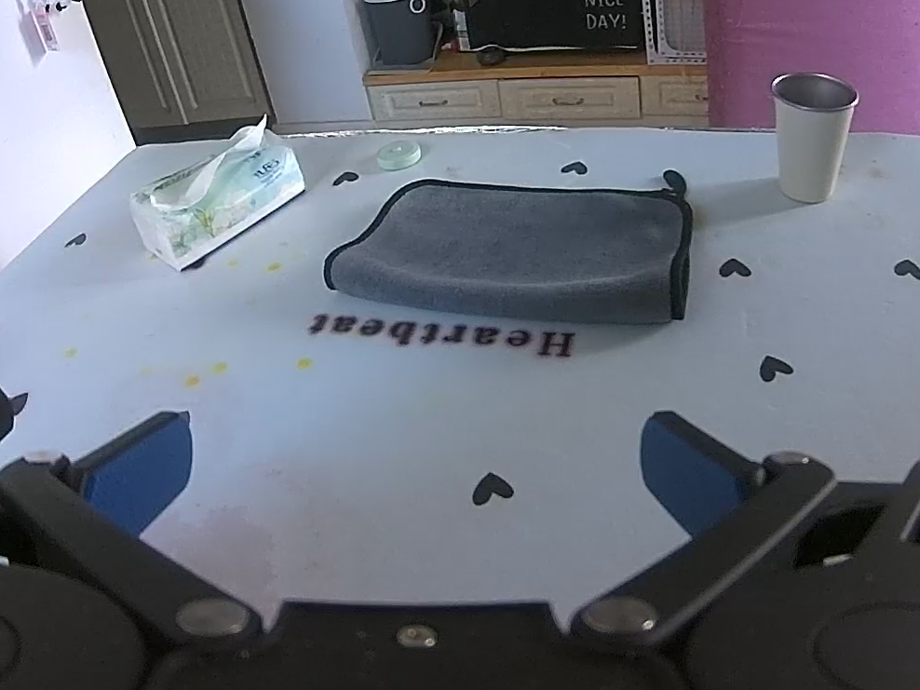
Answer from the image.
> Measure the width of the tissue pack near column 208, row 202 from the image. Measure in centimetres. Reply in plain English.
I'd say 8.8 centimetres.
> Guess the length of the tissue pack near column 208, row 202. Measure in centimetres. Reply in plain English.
About 19.2 centimetres.
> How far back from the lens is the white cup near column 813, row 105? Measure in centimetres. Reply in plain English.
It's 57.5 centimetres away.
